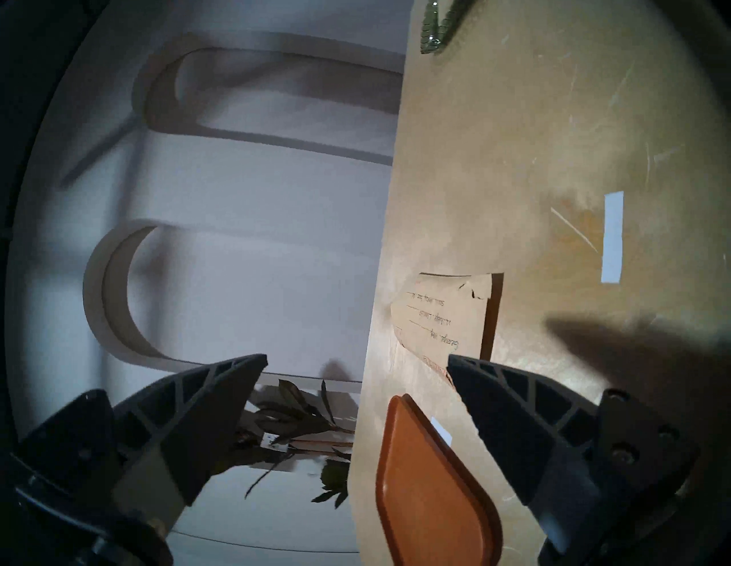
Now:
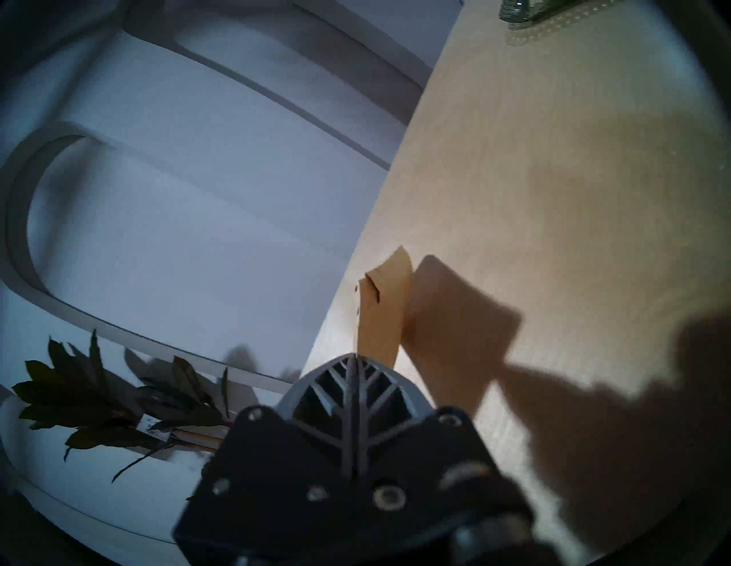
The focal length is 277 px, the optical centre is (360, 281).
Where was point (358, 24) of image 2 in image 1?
[346, 49]
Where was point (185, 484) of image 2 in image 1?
[308, 490]
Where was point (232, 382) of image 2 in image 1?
[331, 392]
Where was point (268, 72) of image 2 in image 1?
[286, 124]
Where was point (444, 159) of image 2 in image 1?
[411, 188]
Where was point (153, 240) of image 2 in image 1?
[239, 291]
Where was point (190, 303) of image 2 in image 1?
[282, 334]
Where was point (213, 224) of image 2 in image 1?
[282, 265]
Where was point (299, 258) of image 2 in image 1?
[360, 273]
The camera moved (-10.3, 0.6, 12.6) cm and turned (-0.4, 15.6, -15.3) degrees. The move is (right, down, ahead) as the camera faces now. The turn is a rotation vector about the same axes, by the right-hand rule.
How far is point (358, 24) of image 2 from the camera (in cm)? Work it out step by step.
Same point in image 1: (346, 49)
Lens distortion: too large to triangulate
Depth ≈ 141.2 cm
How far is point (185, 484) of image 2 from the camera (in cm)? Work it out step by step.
Same point in image 1: (308, 490)
Lens distortion: too large to triangulate
Depth ≈ 128.7 cm
